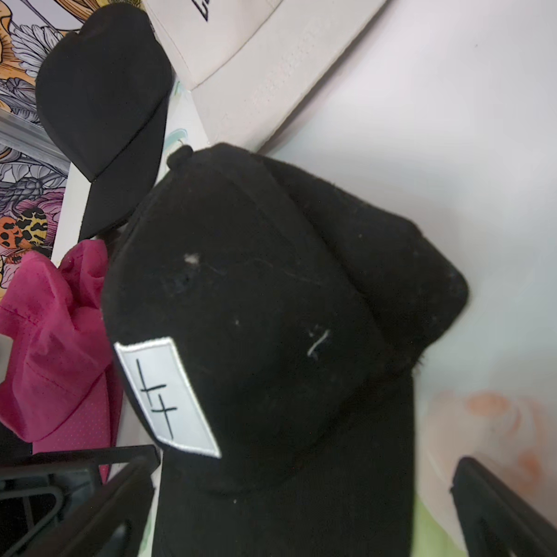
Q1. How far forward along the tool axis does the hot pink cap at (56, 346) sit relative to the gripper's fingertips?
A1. Approx. 5.3 inches

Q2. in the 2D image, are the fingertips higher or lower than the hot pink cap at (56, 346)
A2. Lower

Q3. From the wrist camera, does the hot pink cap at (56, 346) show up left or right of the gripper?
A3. Left

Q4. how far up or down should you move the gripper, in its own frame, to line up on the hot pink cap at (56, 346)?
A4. Down by 2.2 inches

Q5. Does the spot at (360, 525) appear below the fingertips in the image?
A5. Yes

